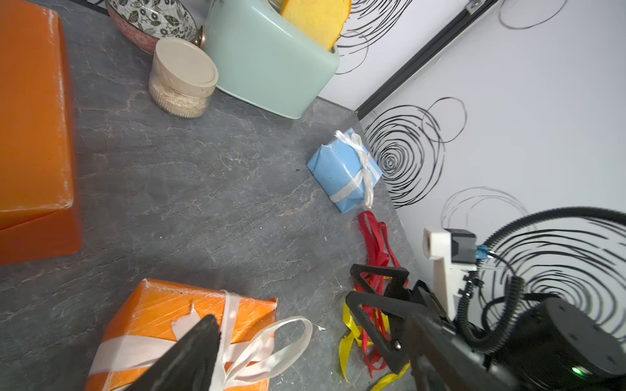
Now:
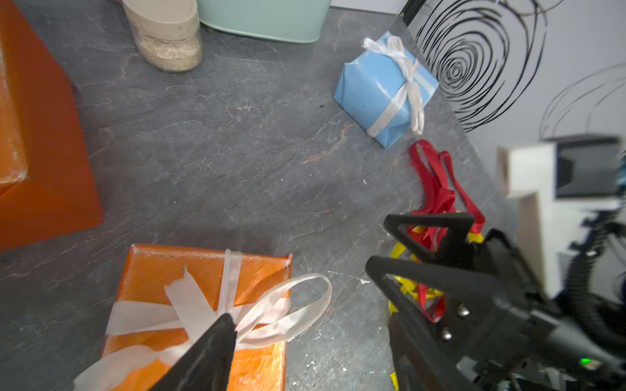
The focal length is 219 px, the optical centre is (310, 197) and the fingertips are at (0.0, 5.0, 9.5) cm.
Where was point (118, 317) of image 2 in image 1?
[123, 352]
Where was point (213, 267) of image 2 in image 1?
[215, 306]
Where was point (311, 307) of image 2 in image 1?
[291, 347]
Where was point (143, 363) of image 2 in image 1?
out of view
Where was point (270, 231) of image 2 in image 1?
[246, 275]
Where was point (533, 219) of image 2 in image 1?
[441, 273]
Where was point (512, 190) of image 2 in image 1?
[432, 255]
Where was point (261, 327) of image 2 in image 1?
[253, 365]
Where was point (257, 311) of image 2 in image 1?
[251, 349]
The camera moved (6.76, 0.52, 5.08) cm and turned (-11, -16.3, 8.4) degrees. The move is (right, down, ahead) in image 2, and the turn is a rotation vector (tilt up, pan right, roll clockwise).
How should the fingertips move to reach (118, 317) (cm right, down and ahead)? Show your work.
Match in image 1: (123, 352)
Lens distortion: small
With the camera's turn undone = (123, 352) rotated by (11, 16.3, -8.4) degrees = (239, 294)
Parallax in x = 239 − 118 = 121 px
Pixels from centre = 239 − 310 = -71 px
Depth = (focal length × move right − pixels from centre × move ahead) / parallax = (219 × 6.76 − (-71) × 5.08) / 121 = (1480.44 − (-360.68)) / 121 = 1841.12 / 121 = 15.2 cm
Right of the camera ≈ -13.4 cm
Down from the camera ≈ 7.8 cm
Offset = (right, down, depth) − fingertips = (-13.4, 7.8, 15.2) − (0.0, 5.0, 9.5) = (-13.4, 2.8, 5.7) cm
Between the fingers? no
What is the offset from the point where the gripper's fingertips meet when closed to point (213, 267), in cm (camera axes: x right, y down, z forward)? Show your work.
Match in image 1: (215, 306)
Lens distortion: small
With the camera's turn undone = (215, 306) rotated by (11, 16.3, -8.4) degrees = (298, 259)
Parallax in x = 298 − 213 = 85 px
Pixels from centre = 298 − 310 = -12 px
Depth = (focal length × move right − pixels from centre × move ahead) / parallax = (219 × 6.76 − (-12) × 5.08) / 85 = (1480.44 − (-60.96)) / 85 = 1541.4 / 85 = 18.1 cm
Right of the camera ≈ -8.1 cm
Down from the camera ≈ 5.4 cm
Offset = (right, down, depth) − fingertips = (-8.1, 5.4, 18.1) − (0.0, 5.0, 9.5) = (-8.1, 0.4, 8.6) cm
Between the fingers? no
